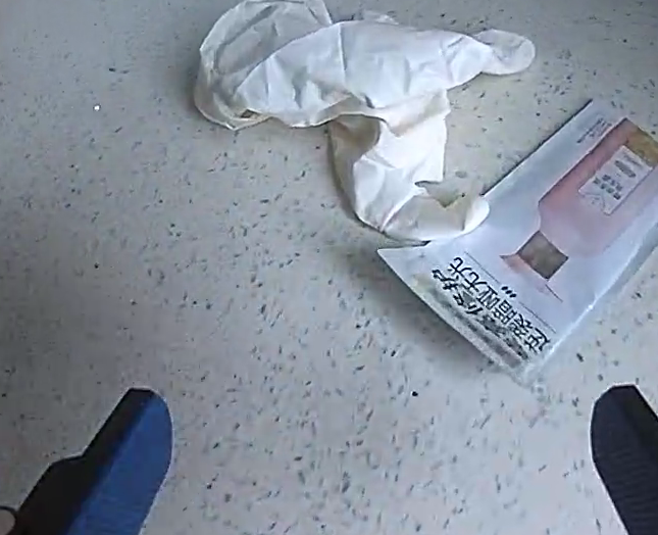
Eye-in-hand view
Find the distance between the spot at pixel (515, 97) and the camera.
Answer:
about 23.6 cm
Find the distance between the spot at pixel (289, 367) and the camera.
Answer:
about 20.4 cm
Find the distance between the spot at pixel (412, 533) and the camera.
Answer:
about 17.3 cm
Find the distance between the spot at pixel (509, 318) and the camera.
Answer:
about 19.5 cm
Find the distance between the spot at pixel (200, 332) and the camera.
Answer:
about 21.5 cm
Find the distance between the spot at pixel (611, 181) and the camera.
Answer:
about 21.0 cm
